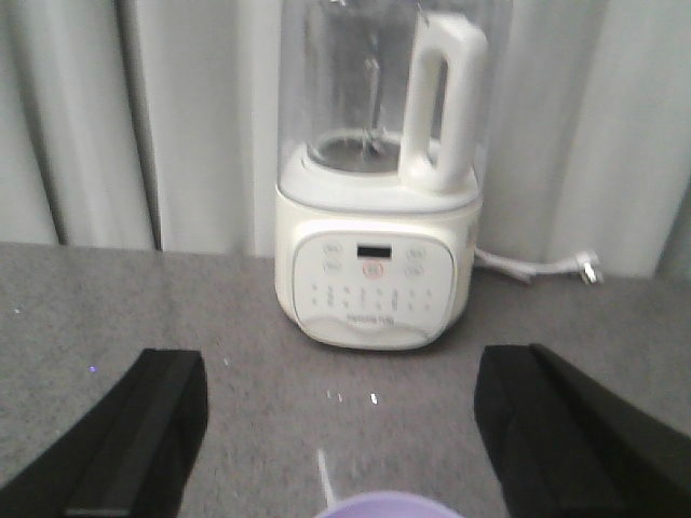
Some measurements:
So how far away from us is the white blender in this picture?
0.445 m.
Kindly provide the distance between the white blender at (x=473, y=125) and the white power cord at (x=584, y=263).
0.303 m.
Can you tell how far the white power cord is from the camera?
0.651 m.
